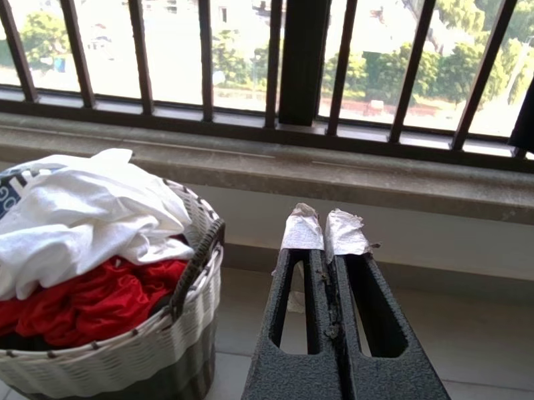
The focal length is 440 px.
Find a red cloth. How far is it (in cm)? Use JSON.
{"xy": [79, 312], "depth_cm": 49.8}
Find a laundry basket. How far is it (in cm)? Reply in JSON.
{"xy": [124, 385], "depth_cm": 55.0}
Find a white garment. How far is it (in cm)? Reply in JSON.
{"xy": [67, 212], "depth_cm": 50.3}
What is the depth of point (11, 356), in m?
0.458
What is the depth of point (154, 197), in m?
0.586
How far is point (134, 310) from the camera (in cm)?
49.9
